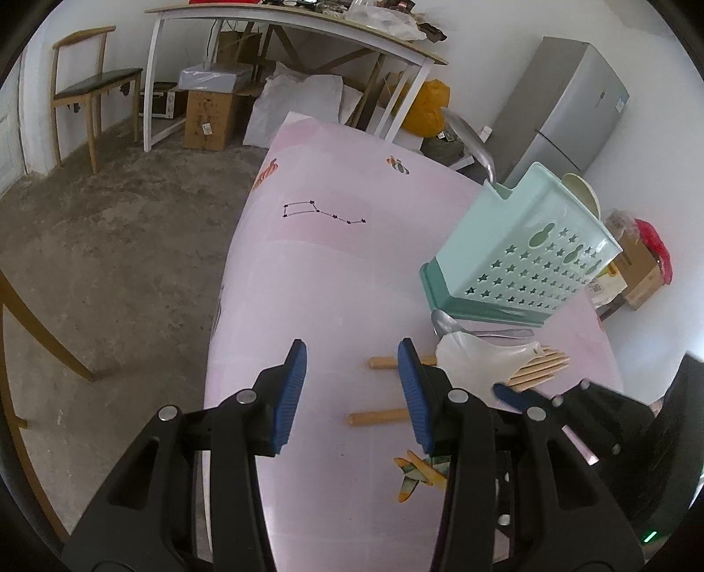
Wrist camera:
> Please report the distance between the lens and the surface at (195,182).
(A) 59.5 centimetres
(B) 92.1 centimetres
(B)
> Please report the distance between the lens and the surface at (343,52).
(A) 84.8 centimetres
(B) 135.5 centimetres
(B)
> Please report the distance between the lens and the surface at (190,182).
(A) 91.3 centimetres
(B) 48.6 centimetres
(A)
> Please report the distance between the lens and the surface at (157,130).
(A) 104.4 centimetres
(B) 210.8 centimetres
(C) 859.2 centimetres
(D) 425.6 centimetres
(A)
